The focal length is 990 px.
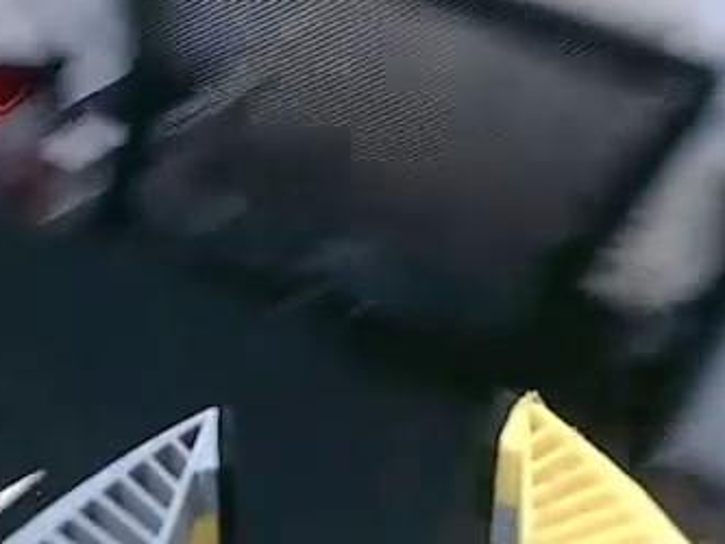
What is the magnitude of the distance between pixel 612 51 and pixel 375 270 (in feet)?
0.825

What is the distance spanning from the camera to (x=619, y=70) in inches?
25.12

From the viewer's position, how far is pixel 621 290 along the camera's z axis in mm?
811

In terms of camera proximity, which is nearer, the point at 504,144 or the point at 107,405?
the point at 107,405

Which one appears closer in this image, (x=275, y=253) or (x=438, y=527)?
(x=438, y=527)

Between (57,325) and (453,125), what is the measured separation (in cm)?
32.9

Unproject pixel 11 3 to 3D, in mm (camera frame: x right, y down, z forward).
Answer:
(-454, -349, 1251)

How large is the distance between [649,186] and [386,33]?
208 mm

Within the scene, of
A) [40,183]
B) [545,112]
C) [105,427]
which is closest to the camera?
[105,427]

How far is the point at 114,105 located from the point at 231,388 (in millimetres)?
357

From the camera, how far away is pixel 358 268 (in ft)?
2.568

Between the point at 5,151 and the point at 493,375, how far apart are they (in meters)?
0.832

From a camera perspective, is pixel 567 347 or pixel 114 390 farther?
pixel 567 347

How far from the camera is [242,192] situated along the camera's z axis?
2.546 ft

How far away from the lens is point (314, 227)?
0.773 m

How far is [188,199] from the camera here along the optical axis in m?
0.791

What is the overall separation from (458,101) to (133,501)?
23.79 inches

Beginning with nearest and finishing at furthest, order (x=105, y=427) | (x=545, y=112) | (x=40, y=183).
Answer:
(x=105, y=427) < (x=545, y=112) < (x=40, y=183)

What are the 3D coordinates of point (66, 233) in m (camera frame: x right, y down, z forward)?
(-0.171, -0.022, 0.560)

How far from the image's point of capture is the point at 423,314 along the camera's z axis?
0.795 meters

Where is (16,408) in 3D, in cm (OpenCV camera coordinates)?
(-15.3, 6.0, 43.1)

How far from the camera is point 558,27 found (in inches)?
24.79

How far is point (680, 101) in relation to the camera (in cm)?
63.8
